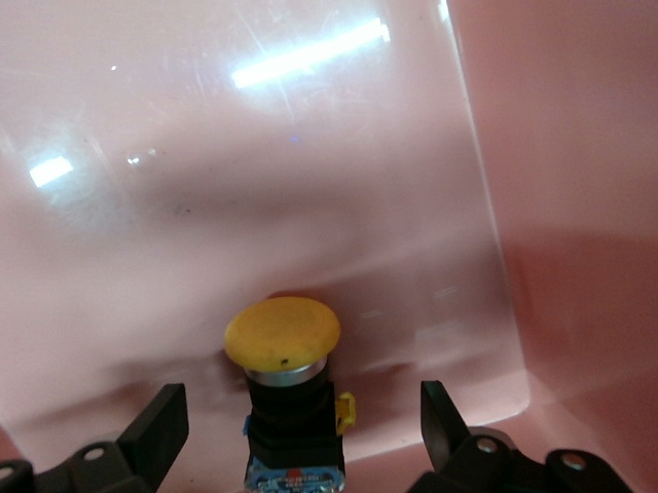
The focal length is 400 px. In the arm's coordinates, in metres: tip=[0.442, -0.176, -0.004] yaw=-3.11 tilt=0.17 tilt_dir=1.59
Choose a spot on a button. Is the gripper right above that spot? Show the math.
Button: pixel (285, 385)
Spot straight below the gripper: (305, 392)
Offset right in the picture ≈ -0.005 m
Offset up in the picture ≈ 0.020 m
Picture right, in the arm's axes = (cos(yaw), sin(yaw)) = (cos(-3.11), sin(-3.11)) = (-1.000, -0.032)
Picture up, in the arm's axes = (-sin(yaw), cos(yaw)) = (0.032, -1.000)
Move = offset right × picture right + offset up × picture up = -0.005 × (-1.000, -0.032) + 0.020 × (0.032, -1.000) = (0.006, -0.020) m
Goal = tip + move = (0.442, -0.176) + (0.006, -0.020) = (0.448, -0.196) m
Length of the move = √(0.006² + (-0.020)²) = 0.021 m
Lined up (within 0.02 m)? 0.021 ≥ 0.02, so no
